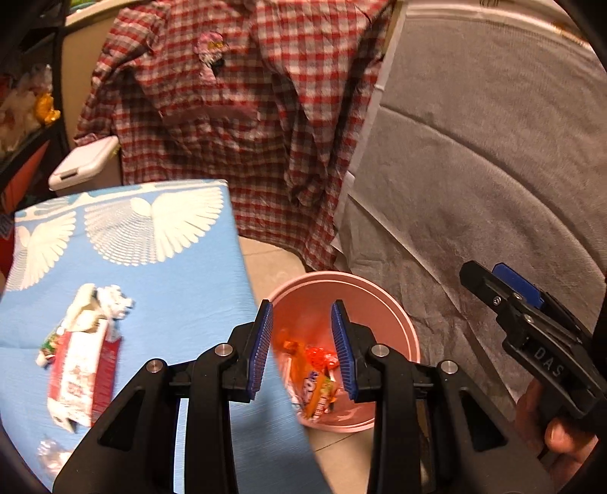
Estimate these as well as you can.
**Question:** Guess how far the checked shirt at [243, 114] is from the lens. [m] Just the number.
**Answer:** 0.482

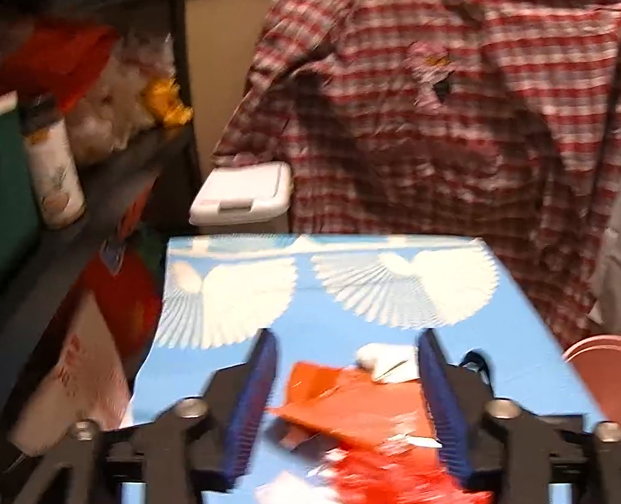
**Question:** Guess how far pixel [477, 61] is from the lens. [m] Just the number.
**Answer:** 0.591

